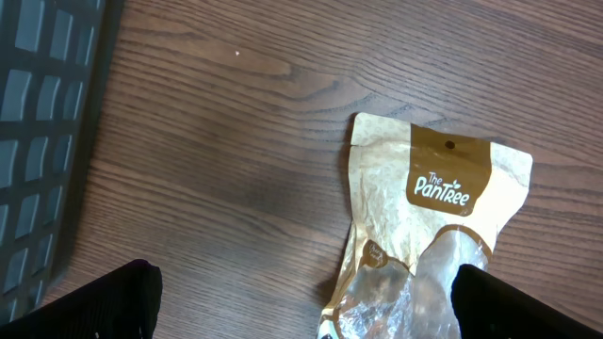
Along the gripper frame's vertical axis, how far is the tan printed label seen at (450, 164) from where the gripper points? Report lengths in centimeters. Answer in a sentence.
The gripper should go 2.4 cm down.
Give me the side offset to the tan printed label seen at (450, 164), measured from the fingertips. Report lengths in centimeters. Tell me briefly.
Estimate: 11.1 cm to the right.
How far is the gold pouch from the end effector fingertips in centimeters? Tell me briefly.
About 16.9 cm from the gold pouch.
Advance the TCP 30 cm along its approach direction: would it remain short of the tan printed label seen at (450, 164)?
nope
